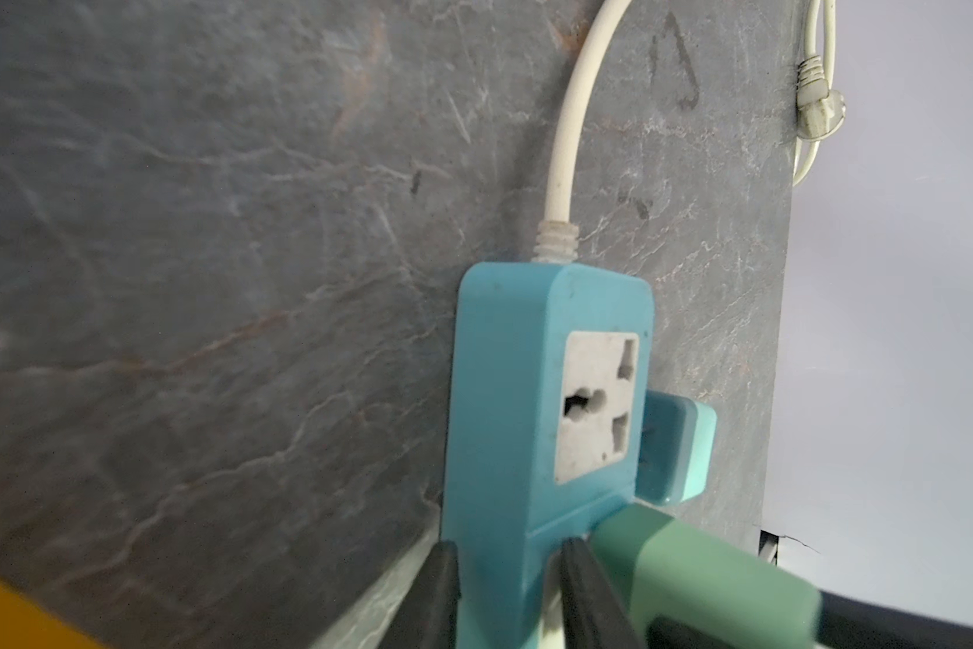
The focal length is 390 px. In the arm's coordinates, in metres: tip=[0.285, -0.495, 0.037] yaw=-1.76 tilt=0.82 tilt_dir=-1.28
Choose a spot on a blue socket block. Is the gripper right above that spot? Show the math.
Blue socket block: pixel (512, 514)
Going straight down, the gripper lands at: (497, 566)
Error right in the image ≈ -0.001 m
Error up in the image ≈ 0.014 m
Image right, in the arm's axes = (cos(yaw), sin(yaw)) = (cos(-1.76), sin(-1.76)) = (-0.188, -0.982)
Image up, in the arm's axes = (-sin(yaw), cos(yaw)) = (0.982, -0.188)
Move = error right × image right + error up × image up = -0.001 × (-0.188, -0.982) + 0.014 × (0.982, -0.188) = (0.014, -0.002) m
New position = tip + move = (0.285, -0.495) + (0.014, -0.002) = (0.299, -0.497) m
Length of the move = √(0.014² + (-0.002)²) = 0.014 m
Lined up (within 0.02 m)? 0.014 < 0.02, so yes
